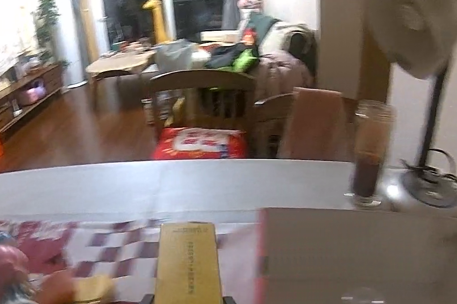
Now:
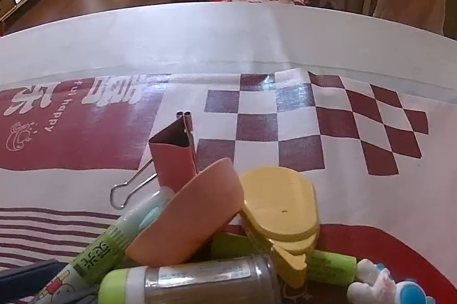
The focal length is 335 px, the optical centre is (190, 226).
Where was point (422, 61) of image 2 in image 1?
[257, 191]
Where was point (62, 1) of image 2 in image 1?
[58, 117]
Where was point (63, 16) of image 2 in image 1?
[57, 135]
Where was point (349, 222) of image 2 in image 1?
[132, 302]
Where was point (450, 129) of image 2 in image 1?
[243, 243]
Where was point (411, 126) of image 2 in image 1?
hidden
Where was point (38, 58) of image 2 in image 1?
[13, 201]
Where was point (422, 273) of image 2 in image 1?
out of view
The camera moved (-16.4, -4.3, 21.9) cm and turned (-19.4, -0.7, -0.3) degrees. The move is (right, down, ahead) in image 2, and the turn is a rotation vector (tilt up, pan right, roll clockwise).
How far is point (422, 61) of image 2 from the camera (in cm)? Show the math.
Same point in image 1: (257, 191)
Lens distortion: too large to triangulate
Estimated depth ≈ 30.5 cm
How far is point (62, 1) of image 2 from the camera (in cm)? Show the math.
Same point in image 1: (58, 117)
Lens distortion: too large to triangulate
Estimated depth ≈ 257.6 cm
